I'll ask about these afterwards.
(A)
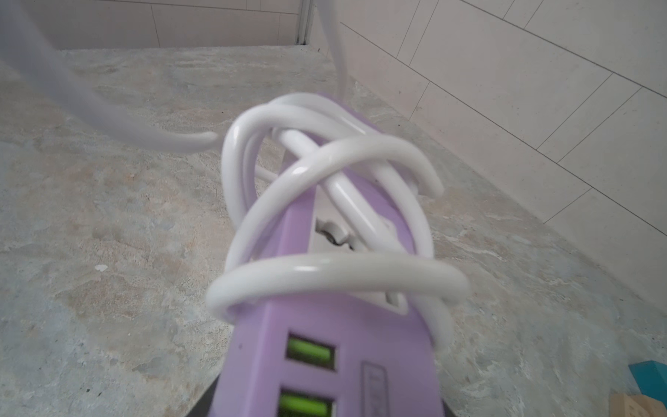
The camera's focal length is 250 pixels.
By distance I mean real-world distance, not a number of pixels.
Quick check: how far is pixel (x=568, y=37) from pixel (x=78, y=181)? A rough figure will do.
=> 67 cm
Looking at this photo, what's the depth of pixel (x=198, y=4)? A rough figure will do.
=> 56 cm
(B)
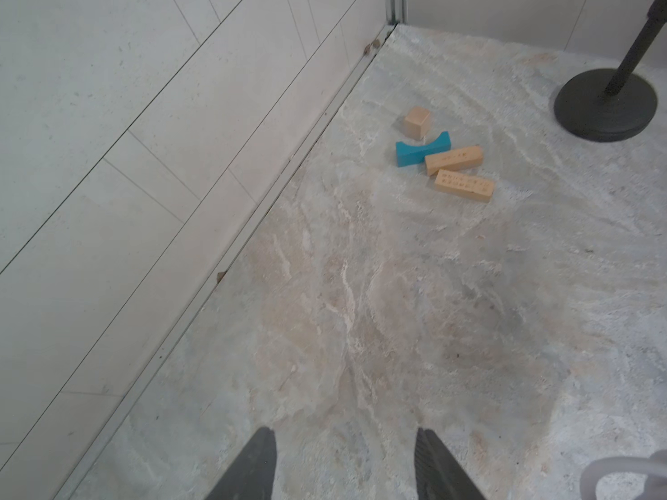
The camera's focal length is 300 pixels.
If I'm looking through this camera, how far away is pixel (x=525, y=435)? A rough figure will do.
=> 29 cm
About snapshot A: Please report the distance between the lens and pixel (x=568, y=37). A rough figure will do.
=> 40 cm
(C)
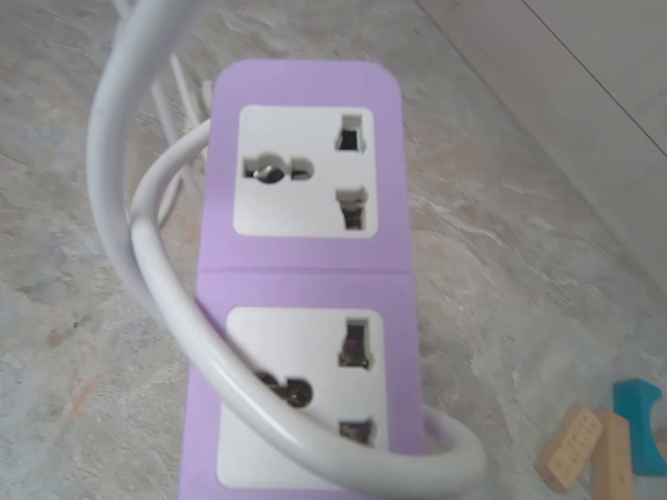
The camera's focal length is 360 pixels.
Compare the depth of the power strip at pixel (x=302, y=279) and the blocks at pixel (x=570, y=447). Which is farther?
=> The blocks
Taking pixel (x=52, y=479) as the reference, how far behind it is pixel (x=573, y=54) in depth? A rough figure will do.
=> 30 cm
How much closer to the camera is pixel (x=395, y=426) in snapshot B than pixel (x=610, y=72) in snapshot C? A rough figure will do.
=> 15 cm
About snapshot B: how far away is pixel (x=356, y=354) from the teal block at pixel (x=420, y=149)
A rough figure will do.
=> 28 cm
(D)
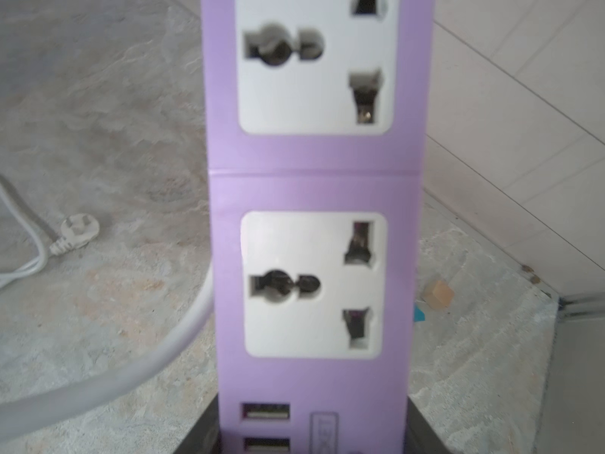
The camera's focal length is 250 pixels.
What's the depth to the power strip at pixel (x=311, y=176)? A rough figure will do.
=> 6 cm
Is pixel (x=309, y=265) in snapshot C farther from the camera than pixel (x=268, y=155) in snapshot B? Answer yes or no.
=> No
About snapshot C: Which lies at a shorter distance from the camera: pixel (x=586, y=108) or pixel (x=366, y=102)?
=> Pixel (x=366, y=102)
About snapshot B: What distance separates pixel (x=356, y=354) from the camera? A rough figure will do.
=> 36 cm
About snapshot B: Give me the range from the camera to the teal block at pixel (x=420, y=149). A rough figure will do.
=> 43 cm
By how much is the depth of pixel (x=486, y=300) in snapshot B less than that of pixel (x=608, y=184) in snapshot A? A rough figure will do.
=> 7 cm
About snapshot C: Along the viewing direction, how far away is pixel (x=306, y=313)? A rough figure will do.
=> 8 cm
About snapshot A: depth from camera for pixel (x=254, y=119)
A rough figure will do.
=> 7 cm
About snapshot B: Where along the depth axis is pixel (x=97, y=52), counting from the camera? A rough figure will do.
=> 29 cm
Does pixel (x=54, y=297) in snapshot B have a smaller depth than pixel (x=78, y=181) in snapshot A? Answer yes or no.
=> No
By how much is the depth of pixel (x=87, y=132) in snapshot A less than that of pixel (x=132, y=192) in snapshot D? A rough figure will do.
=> 8 cm
